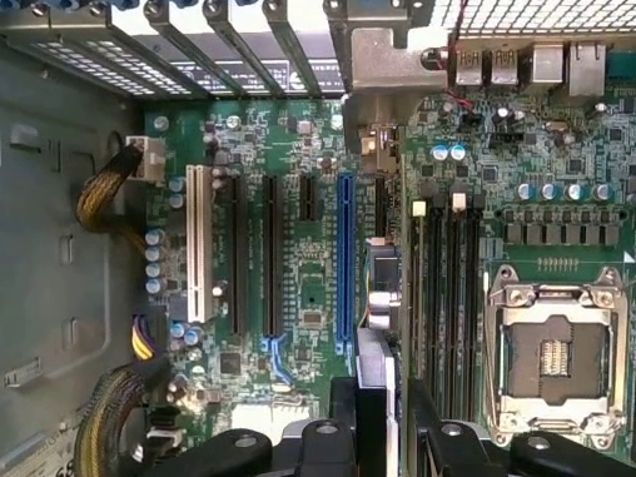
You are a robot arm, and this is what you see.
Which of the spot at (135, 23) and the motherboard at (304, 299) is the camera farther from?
the motherboard at (304, 299)
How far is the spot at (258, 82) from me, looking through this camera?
24.5cm
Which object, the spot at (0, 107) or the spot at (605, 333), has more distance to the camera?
the spot at (605, 333)
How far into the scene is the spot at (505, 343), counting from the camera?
26.5cm
